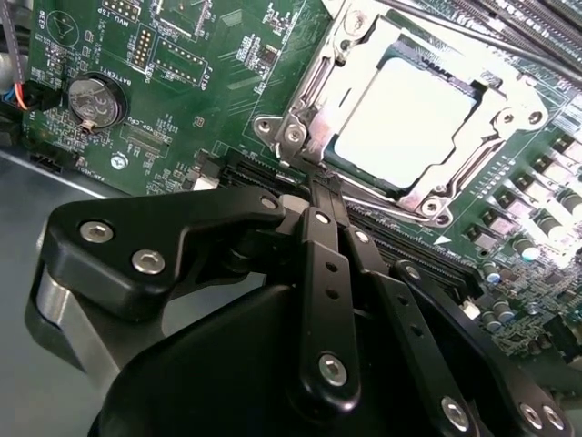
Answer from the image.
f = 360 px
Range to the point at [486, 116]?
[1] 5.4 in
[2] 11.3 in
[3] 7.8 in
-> [1]
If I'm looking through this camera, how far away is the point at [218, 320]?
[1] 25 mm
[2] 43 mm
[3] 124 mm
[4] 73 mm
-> [4]
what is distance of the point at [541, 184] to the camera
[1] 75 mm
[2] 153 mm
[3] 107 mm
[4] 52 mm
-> [2]
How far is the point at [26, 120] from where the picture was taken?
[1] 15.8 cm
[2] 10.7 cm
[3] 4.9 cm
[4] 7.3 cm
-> [1]
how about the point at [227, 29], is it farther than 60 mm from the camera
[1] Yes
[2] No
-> [1]
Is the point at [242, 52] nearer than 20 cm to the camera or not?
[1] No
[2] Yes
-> [2]
